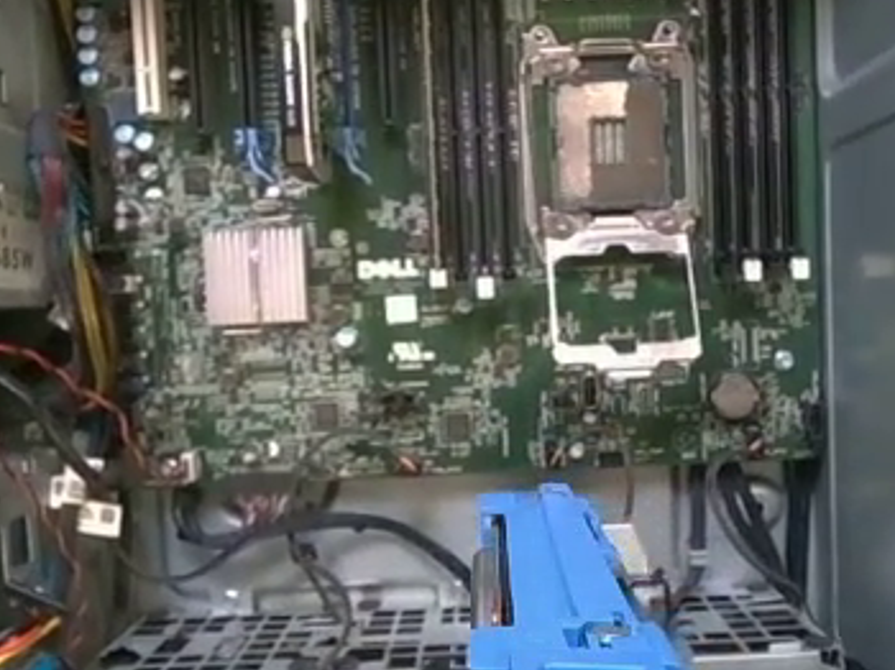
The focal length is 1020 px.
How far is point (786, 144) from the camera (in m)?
0.443
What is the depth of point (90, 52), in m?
0.435
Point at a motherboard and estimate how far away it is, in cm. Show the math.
Position in the image: (446, 77)
Endpoints: (102, 136), (810, 115)
Span in the image = √((810 - 102)² + (136 - 115)²) = 708 px
Real span ≈ 31.1 cm
Depth = focal length · real span / span in the image = 1020 · 31.1 / 708 = 44.8 cm
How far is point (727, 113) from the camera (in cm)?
44.3
